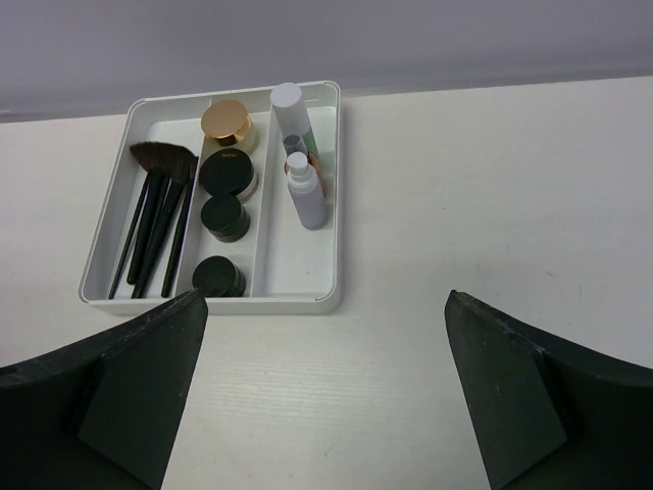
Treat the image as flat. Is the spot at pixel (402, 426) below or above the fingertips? Below
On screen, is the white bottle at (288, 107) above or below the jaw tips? Above
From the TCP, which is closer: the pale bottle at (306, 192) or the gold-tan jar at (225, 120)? The pale bottle
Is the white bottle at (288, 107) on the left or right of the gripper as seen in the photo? Left
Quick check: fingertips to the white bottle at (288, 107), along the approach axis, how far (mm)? 248 millimeters
